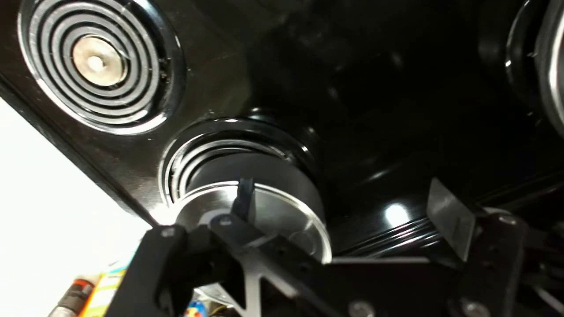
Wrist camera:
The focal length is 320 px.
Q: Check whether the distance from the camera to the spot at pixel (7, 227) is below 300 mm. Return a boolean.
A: False
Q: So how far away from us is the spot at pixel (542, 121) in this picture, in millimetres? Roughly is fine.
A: Roughly 376 mm
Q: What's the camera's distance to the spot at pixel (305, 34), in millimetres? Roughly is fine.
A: Roughly 345 mm
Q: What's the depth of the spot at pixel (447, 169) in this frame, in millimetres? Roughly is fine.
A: Roughly 415 mm
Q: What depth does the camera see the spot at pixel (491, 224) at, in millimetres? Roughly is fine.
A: Roughly 117 mm
